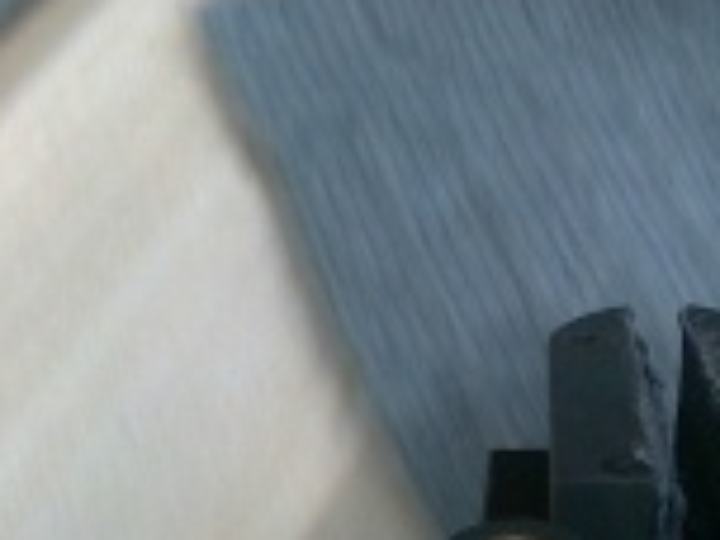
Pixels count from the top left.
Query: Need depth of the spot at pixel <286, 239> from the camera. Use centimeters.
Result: I'd say 14.7 centimeters.
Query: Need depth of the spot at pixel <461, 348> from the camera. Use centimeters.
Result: I'd say 12.5 centimeters.
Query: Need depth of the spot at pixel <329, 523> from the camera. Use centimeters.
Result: I'd say 12.7 centimeters.
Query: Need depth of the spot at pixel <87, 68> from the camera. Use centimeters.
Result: I'd say 16.0 centimeters.
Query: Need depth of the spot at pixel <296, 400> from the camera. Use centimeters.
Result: I'd say 13.5 centimeters.
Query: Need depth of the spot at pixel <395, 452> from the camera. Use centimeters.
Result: I'd say 13.1 centimeters.
